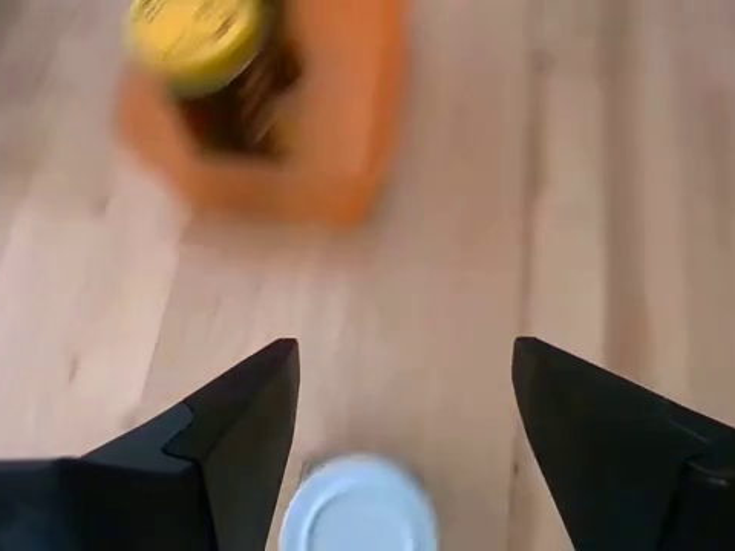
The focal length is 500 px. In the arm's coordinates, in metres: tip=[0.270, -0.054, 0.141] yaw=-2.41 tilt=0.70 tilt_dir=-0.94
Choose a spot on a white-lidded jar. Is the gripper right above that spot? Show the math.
White-lidded jar: pixel (359, 505)
Going straight down, the gripper lands at: (351, 420)
Error right in the picture: about -0.005 m
Error up in the picture: about -0.031 m
Picture right, in the arm's axes = (cos(yaw), sin(yaw)) = (cos(-2.41), sin(-2.41)) = (-0.744, -0.668)
Picture up, in the arm's axes = (-sin(yaw), cos(yaw)) = (0.668, -0.744)
Move = error right * picture right + error up * picture up = -0.005 * (-0.744, -0.668) + (-0.031) * (0.668, -0.744) = (-0.017, 0.026) m
Goal = tip + move = (0.270, -0.054) + (-0.017, 0.026) = (0.253, -0.028) m
Length of the move = sqrt((-0.017)^2 + 0.026^2) = 0.031 m
Lined up (within 0.02 m)? 0.031 >= 0.02, so no
